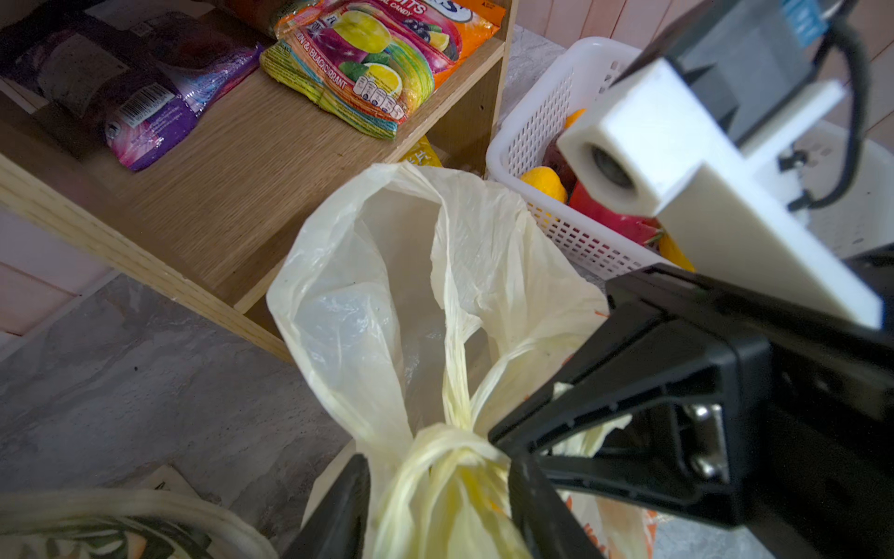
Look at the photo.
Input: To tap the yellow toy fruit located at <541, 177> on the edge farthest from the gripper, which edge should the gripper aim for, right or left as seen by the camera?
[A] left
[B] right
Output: B
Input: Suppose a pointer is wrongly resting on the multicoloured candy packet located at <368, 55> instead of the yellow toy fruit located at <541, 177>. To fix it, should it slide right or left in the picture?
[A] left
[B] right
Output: B
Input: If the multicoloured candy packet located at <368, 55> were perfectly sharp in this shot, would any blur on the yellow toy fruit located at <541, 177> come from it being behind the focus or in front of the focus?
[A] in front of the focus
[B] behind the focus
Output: B
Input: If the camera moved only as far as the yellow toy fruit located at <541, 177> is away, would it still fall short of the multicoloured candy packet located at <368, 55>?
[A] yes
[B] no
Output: B
